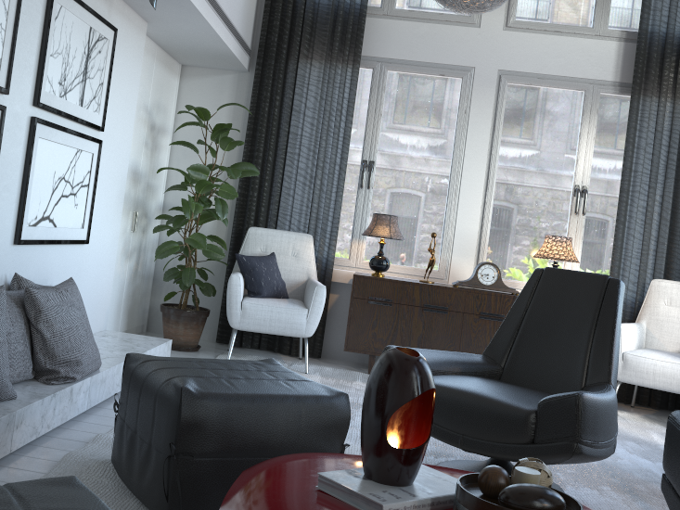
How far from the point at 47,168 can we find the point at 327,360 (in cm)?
265

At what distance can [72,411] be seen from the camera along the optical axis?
3.11 m

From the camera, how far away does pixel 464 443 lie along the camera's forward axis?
2879mm

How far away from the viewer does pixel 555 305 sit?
3.38 meters

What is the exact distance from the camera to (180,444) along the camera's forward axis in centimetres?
224

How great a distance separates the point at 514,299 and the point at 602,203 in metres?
1.03

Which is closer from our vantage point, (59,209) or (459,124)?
(59,209)

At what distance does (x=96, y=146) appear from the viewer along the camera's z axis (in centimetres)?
396

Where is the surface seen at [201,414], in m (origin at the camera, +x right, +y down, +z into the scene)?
(-0.38, 0.43, 2.25)

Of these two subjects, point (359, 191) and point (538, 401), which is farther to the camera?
point (359, 191)

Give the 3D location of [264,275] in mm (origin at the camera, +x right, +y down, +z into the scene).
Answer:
(-462, 127, 5043)

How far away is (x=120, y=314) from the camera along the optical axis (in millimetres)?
5098

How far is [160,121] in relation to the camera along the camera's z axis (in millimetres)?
5363

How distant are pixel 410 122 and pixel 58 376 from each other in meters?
3.28

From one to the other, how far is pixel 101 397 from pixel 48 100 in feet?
4.14

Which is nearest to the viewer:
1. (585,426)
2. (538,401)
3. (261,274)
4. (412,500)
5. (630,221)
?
(412,500)

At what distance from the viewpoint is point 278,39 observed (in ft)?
18.1

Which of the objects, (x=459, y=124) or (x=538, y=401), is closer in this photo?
(x=538, y=401)

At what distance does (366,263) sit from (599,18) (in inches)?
89.1

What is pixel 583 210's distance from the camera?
5.48m

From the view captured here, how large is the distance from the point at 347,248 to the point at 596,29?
7.26 ft

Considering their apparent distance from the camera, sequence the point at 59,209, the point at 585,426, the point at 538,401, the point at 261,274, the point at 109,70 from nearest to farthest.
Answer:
the point at 585,426 < the point at 538,401 < the point at 59,209 < the point at 109,70 < the point at 261,274

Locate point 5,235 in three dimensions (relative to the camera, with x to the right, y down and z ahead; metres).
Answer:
(-1.32, -0.07, 3.16)
